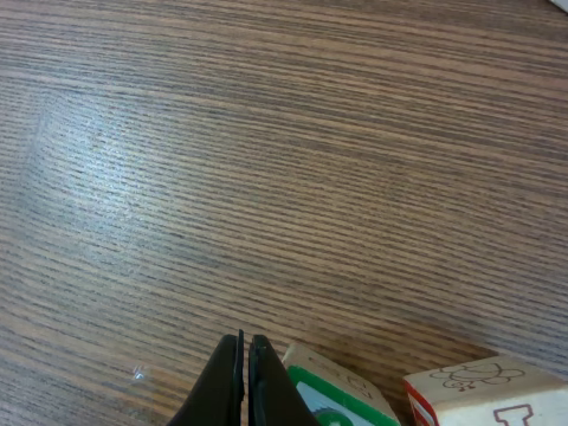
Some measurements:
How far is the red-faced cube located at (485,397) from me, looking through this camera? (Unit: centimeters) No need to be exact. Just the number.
10

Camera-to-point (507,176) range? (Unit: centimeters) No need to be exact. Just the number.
13

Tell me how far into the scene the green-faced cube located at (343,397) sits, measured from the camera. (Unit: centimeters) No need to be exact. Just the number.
9

